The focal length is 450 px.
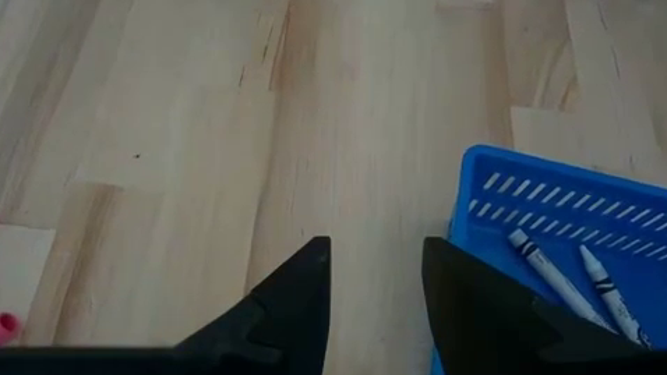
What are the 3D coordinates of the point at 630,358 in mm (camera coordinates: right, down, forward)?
(29, 17, 43)

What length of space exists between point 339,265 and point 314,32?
14.3 cm

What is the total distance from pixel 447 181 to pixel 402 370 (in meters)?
0.10

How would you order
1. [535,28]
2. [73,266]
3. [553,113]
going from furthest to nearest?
[535,28]
[553,113]
[73,266]

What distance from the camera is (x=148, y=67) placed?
0.26 meters

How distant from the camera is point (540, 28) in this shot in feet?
0.96

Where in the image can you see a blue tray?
(620, 207)

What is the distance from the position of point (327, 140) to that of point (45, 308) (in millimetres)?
155

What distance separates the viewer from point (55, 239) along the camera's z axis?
21.5 centimetres

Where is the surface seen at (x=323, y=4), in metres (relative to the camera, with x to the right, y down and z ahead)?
(-0.006, -0.115, 0.283)

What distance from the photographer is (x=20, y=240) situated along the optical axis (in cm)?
21.3

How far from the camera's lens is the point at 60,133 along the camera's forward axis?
0.23m

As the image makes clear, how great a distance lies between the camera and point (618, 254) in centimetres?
23.1

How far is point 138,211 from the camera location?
0.734ft

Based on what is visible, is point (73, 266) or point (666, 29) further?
point (666, 29)

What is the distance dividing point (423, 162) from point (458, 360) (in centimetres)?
17.3

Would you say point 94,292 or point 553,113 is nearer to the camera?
point 94,292

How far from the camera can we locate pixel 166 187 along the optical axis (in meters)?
0.23
